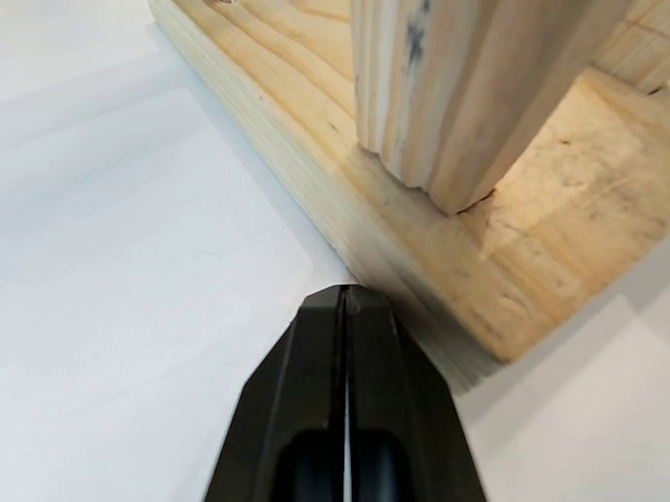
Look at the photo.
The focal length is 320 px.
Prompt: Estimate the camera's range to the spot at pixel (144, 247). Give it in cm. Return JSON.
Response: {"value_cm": 11.5}

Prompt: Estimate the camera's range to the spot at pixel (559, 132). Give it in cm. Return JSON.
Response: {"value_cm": 9.1}

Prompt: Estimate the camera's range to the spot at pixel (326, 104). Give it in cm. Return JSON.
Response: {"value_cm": 10.3}

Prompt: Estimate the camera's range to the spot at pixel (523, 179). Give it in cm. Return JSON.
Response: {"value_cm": 8.2}

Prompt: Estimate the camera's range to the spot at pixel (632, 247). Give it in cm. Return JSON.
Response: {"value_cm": 7.4}

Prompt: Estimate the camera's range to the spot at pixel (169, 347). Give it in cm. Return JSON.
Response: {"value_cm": 10.0}

